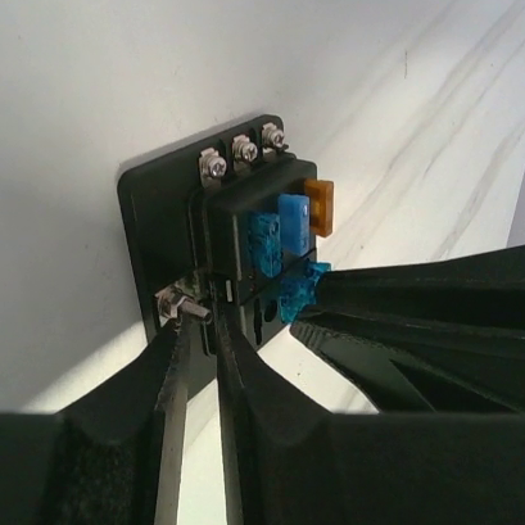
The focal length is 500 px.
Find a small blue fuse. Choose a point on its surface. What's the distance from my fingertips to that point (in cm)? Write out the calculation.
Where the fingertips would meet: at (182, 323), depth ~ 15.0 cm
Small blue fuse: at (293, 206), depth ~ 14.5 cm
Forward = object depth - fingertip depth = 14.5 - 15.0 = -0.5 cm
Right of the fingertips ~ 3.2 cm
Down from the fingertips ~ -3.4 cm
Total distance = sqrt(forward**2 + right**2 + down**2) = sqrt((-0.5)**2 + 3.2**2 + (-3.4)**2) = 4.7 cm
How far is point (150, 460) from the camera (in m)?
0.07
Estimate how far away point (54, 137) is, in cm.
11.5
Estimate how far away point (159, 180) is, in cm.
13.7
